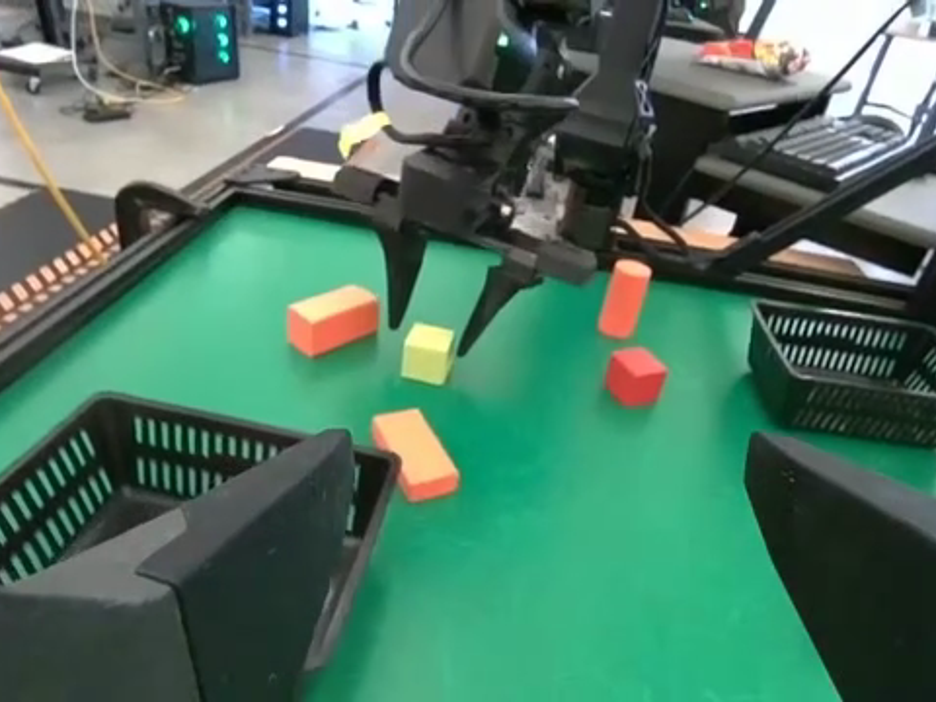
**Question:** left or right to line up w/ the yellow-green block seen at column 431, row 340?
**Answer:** left

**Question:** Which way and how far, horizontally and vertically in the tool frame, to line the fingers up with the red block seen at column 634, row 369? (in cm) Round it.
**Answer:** 9 cm right; 10 cm down

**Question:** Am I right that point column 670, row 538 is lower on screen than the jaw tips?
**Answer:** yes

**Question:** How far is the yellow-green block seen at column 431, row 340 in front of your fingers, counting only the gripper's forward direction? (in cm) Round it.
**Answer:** 32 cm

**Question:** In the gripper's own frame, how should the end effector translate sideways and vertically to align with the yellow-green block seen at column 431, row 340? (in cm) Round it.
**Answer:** 5 cm left; 8 cm down

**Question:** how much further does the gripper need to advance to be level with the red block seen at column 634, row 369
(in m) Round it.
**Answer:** 0.32 m

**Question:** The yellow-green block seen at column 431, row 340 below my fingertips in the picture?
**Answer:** no

